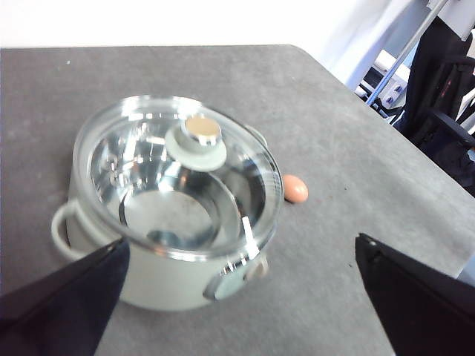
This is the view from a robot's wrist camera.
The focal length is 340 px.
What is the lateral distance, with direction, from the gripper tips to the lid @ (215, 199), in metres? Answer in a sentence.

The left/right displacement of the lid @ (215, 199) relative to the tool tip is 0.04 m left.

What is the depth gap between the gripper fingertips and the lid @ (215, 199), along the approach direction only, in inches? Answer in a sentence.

The lid @ (215, 199) lies ahead of the gripper tips, along the gripper axis, by 13 in.

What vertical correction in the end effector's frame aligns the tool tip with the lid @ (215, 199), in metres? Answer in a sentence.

The up/down offset of the lid @ (215, 199) from the tool axis, in the gripper frame, is 0.13 m down.

